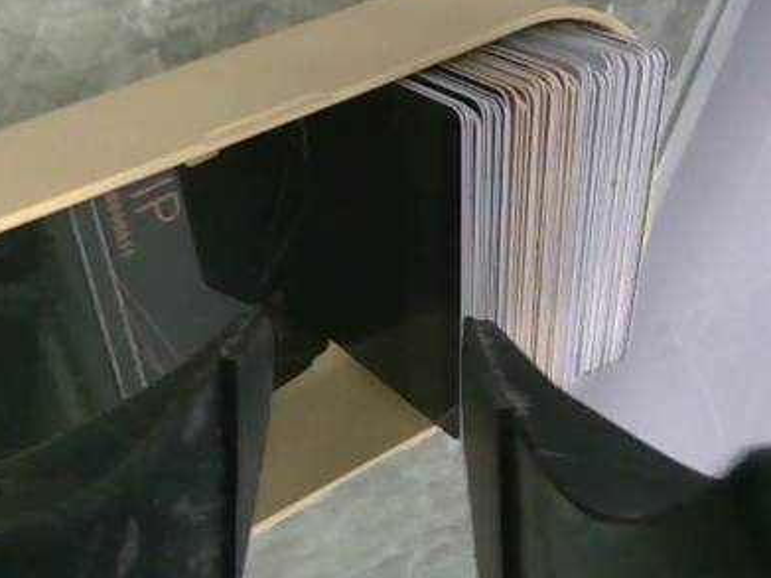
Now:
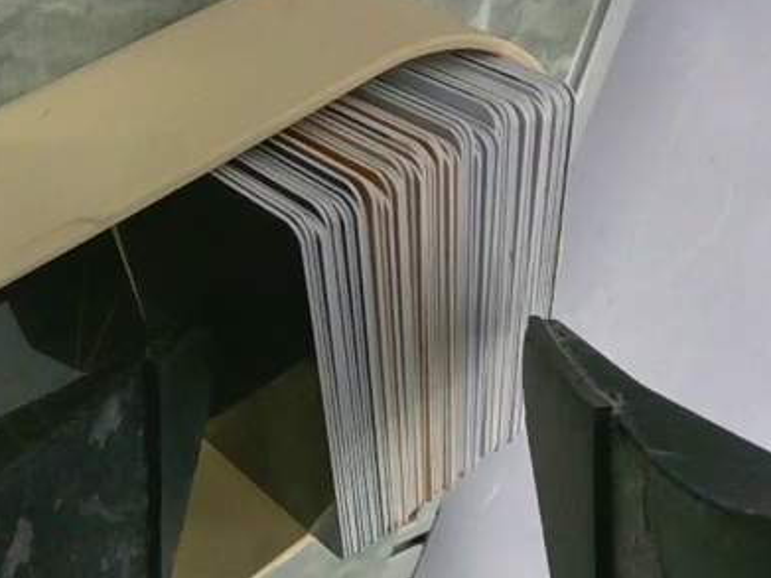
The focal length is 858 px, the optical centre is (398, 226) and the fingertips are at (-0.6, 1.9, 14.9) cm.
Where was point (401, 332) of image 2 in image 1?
[526, 208]
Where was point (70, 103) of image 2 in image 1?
[306, 35]
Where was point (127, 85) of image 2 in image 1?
[350, 28]
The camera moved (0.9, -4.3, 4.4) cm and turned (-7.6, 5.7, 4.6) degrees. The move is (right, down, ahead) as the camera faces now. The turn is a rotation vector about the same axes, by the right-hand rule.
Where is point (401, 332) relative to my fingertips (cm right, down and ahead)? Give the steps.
In image 1: (526, 208)
Lens distortion: small
Corrected for the turn = (526, 208) rotated by (7.6, -5.7, -4.6) degrees = (434, 87)
Shift in y = 87 - 332 = -245 px
Pixels from centre = 87 - 226 = -139 px
Depth = (focal length * move down - pixels from centre * move ahead) / shift = (858 * (-4.3) - (-139) * 4.4) / (-245) = (-3689.4 - (-611.6)) / (-245) = -3077.8 / (-245) = 12.6 cm
Right of the camera = (x - centre x) * depth / focal length = (401 - 398) * 12.6 / 858 = 0.0 cm
Down from the camera = (y - centre y) * depth / focal length = (332 - 226) * 12.6 / 858 = 1.6 cm
Offset = (right, down, depth) - fingertips = (0.0, 1.6, 12.6) - (-0.6, 1.9, 14.9) = (0.6, -0.3, -2.3) cm
Between the fingers? no
